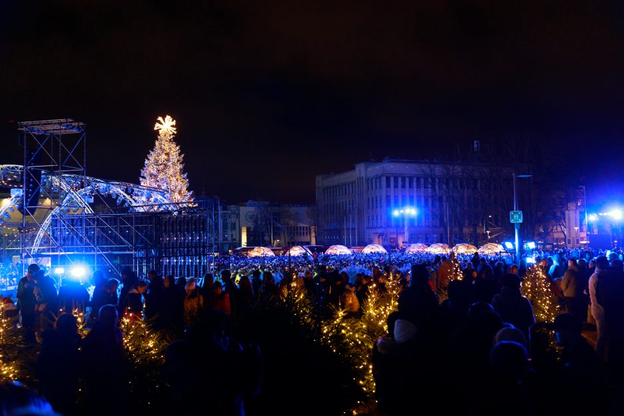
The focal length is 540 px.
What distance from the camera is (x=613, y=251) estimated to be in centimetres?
2730

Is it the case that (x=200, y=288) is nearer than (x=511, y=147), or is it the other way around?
(x=200, y=288)

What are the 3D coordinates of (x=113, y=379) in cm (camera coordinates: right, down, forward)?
(-171, 148, 467)

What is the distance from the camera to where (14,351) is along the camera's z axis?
5832 mm

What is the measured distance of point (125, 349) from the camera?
5.79 meters

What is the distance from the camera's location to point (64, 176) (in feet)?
76.9

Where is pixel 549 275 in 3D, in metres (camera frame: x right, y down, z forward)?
(5.94, 1.69, 13.55)

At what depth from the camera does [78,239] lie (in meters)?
23.6

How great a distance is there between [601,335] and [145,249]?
1814 cm

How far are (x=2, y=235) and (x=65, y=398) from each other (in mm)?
34883

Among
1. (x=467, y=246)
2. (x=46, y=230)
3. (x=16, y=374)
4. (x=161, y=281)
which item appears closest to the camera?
(x=16, y=374)

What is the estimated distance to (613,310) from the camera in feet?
25.5

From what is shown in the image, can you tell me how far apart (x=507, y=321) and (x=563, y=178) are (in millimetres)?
39848

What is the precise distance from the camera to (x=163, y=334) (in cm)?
682

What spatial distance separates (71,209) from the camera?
90.4 feet

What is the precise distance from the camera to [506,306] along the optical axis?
648 cm

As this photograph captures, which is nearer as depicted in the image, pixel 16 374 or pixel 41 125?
pixel 16 374

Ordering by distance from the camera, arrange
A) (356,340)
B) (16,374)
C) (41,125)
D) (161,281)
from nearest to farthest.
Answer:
(16,374)
(356,340)
(161,281)
(41,125)

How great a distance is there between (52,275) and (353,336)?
647 inches

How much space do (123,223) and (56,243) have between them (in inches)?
150

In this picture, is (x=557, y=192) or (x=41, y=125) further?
(x=557, y=192)

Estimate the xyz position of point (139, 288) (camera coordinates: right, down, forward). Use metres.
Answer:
(-2.95, 1.39, 9.30)

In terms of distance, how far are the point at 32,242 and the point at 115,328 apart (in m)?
28.3
